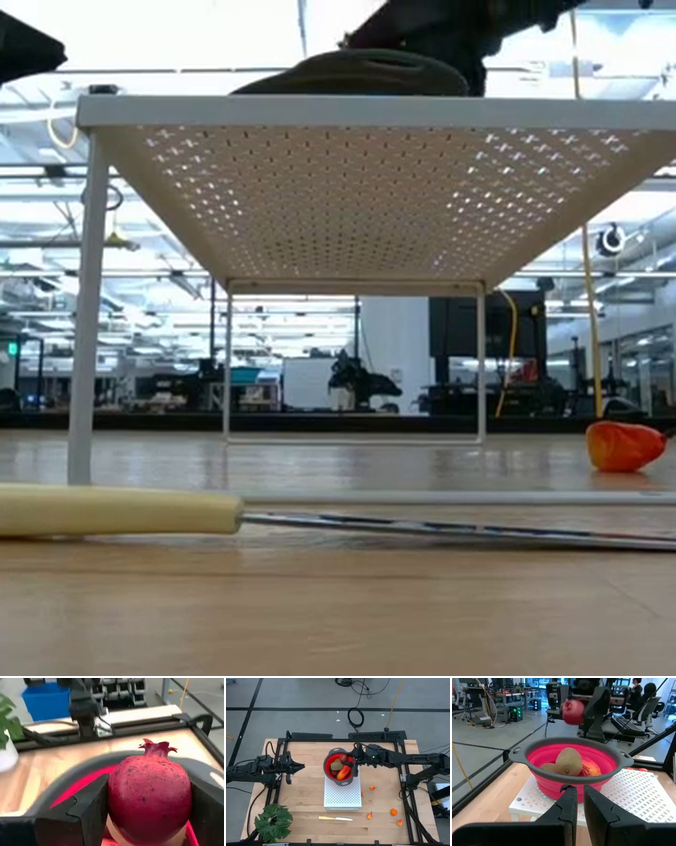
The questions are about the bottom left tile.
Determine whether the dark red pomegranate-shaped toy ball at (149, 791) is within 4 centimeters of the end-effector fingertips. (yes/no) yes
